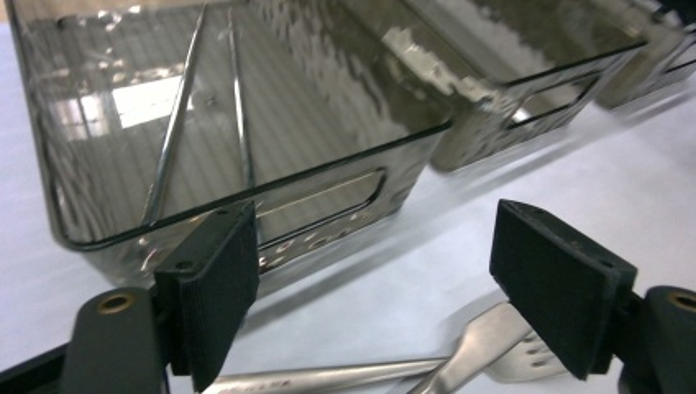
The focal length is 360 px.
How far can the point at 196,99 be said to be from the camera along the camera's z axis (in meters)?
0.24

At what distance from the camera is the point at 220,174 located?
212 mm

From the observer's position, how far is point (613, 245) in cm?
23.3

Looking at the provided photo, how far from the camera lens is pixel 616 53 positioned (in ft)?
0.74

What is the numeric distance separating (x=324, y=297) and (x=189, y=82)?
0.591 ft

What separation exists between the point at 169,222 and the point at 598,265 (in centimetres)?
11.1

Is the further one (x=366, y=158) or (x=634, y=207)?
(x=634, y=207)

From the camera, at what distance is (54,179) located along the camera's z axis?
0.371 ft

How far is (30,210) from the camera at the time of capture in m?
0.18

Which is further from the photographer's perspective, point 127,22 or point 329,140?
point 127,22

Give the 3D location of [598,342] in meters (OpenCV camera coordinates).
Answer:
(0.049, 0.028, 0.069)

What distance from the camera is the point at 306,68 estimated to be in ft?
0.89

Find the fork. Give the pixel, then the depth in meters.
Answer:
(501,345), 0.179 meters

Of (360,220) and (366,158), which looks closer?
(366,158)

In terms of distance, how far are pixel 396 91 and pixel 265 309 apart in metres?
0.13

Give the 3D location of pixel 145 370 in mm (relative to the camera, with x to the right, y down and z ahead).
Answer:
(-28, 24, 49)

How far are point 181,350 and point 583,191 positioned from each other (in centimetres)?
28.1

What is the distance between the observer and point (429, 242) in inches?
8.33
